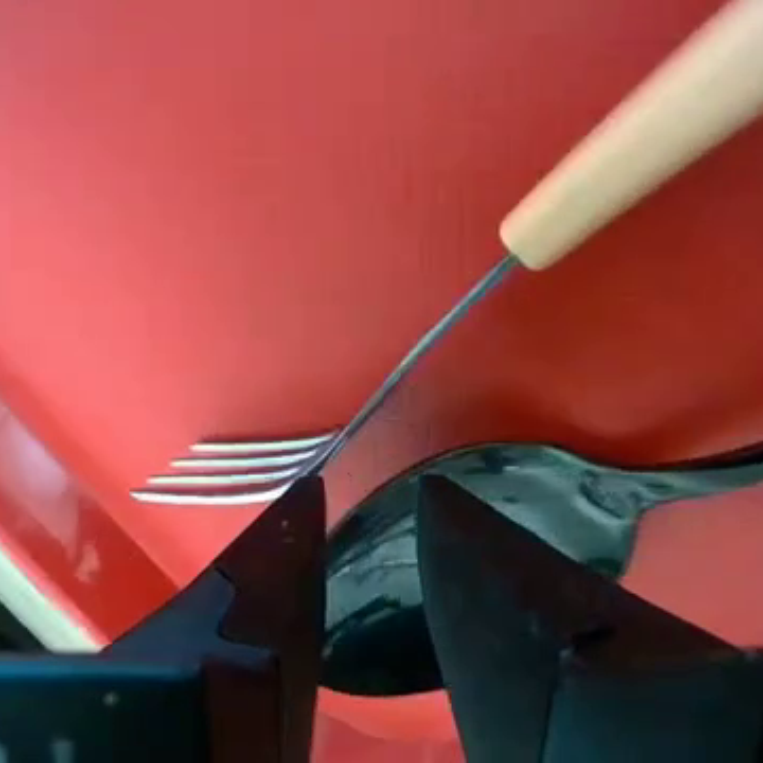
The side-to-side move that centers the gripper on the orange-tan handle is 1.2 in right.
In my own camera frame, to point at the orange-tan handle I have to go up.
